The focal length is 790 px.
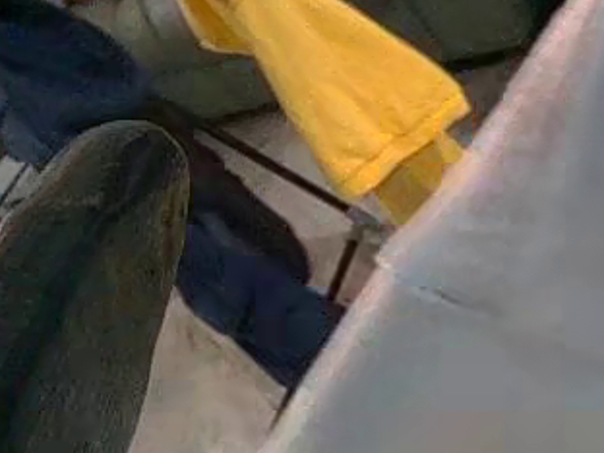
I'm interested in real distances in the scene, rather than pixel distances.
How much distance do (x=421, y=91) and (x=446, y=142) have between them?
6.4 cm

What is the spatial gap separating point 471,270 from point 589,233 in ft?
0.053

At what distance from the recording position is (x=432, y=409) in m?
0.098

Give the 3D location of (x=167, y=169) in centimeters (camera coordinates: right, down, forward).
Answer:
(-1.6, -0.7, 9.8)

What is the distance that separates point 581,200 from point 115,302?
5.6 cm

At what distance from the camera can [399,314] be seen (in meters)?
0.093

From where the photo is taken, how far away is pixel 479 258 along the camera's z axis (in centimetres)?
9.4

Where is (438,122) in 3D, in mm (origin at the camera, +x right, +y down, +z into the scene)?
(115, -87, 648)

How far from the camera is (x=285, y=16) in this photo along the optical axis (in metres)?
0.584

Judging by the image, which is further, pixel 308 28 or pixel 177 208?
pixel 308 28

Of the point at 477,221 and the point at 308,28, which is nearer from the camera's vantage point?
the point at 477,221

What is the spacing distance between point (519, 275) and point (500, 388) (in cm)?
1.5

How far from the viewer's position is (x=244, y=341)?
0.790 meters

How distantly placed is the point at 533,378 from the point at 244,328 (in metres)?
0.688

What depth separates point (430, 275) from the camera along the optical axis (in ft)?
0.306

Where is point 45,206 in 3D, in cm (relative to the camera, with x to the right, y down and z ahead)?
(-2.6, -0.2, 8.1)

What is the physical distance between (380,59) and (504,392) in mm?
543

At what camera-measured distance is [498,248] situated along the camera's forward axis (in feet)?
0.308

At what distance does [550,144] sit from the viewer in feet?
0.303

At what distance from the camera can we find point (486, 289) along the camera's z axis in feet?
0.312

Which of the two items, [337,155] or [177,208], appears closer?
[177,208]
